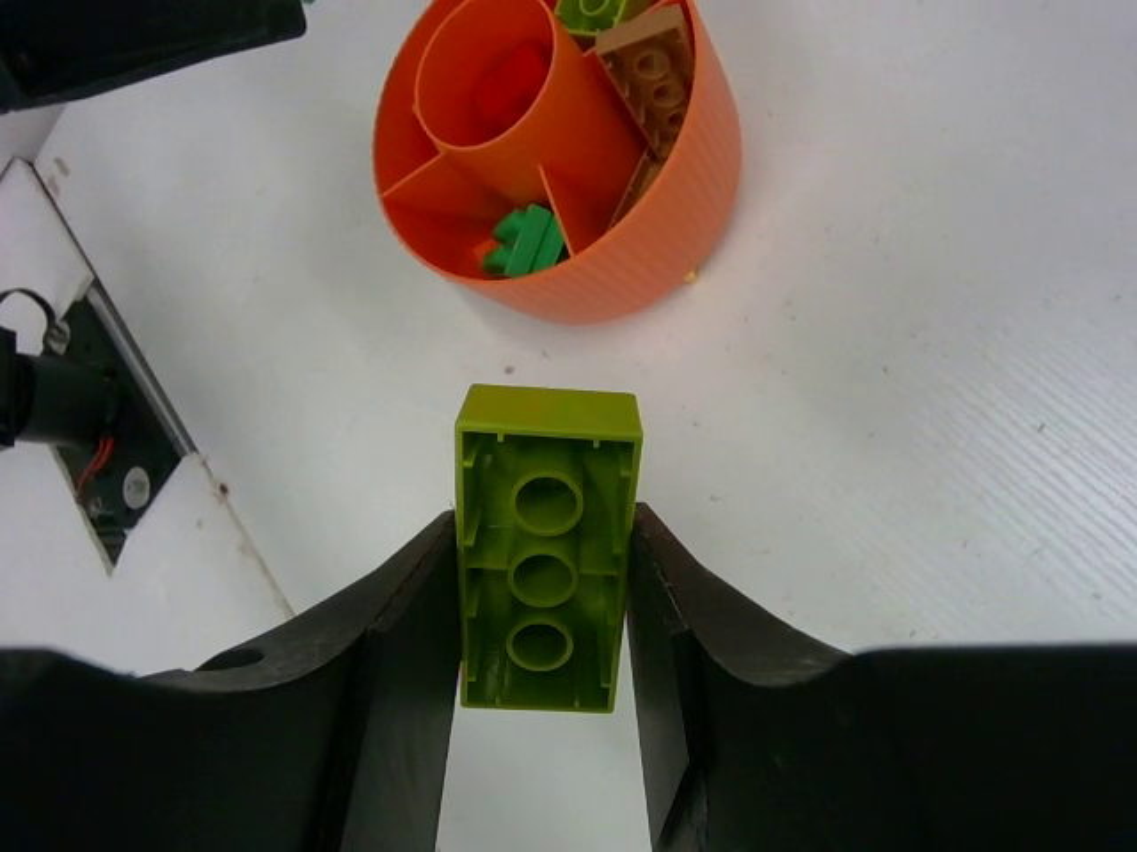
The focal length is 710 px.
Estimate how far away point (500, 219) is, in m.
0.34
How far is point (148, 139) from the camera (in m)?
0.56
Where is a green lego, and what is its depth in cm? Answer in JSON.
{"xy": [546, 457], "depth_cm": 12.7}
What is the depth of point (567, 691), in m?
0.14
